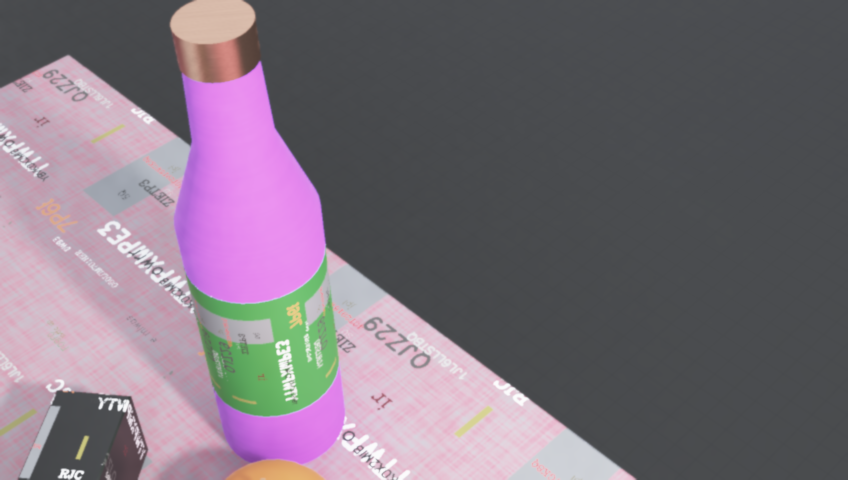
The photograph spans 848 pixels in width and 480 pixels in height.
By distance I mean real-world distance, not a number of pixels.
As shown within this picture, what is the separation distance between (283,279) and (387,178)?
4.700 ft

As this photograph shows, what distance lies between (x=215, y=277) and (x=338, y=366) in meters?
0.10

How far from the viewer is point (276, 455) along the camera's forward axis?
0.56 meters

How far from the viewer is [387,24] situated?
222.0cm

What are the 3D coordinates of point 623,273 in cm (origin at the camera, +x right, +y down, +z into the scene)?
(29.2, 4.9, 174.1)

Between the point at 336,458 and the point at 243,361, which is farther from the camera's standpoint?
the point at 336,458

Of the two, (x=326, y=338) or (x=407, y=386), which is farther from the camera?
(x=407, y=386)

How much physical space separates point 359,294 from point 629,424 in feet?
3.20

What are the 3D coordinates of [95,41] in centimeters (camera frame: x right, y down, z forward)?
(-61.0, -36.9, 220.7)

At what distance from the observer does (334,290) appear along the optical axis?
64.5 centimetres

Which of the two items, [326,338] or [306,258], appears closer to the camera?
[306,258]

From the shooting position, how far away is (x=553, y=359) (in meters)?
1.63

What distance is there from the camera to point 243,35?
0.42m

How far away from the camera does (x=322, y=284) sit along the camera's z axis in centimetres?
50.5

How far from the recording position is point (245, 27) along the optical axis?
41.9 cm

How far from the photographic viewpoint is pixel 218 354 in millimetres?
514

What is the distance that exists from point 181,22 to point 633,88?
1707mm
